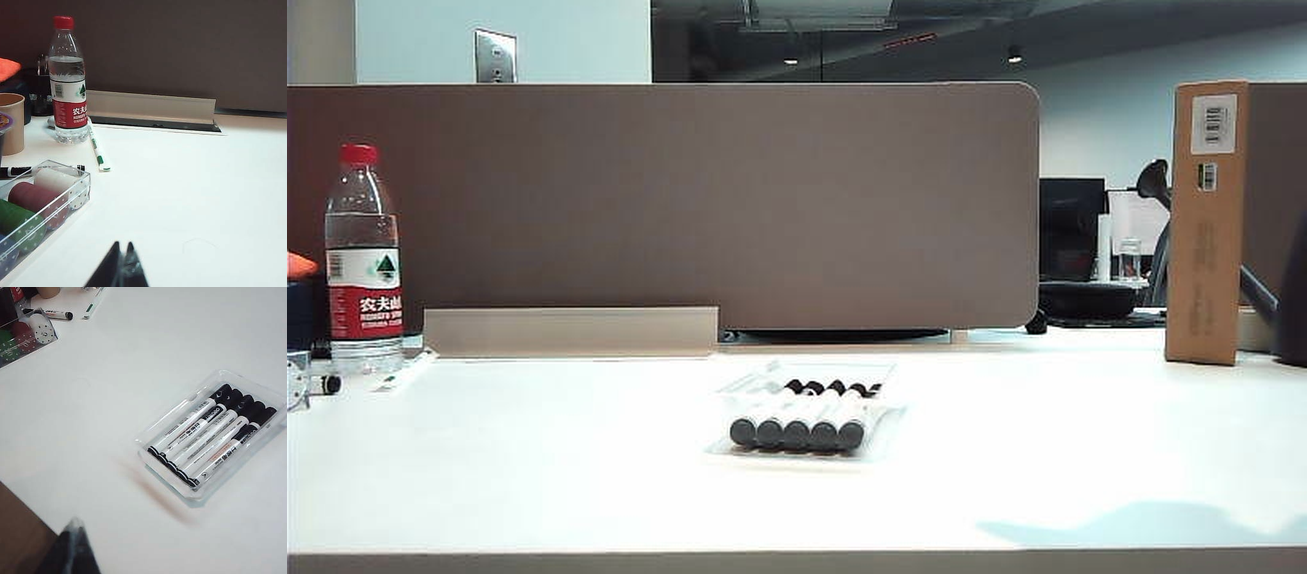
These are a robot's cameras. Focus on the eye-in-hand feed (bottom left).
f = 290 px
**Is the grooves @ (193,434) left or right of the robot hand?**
Right.

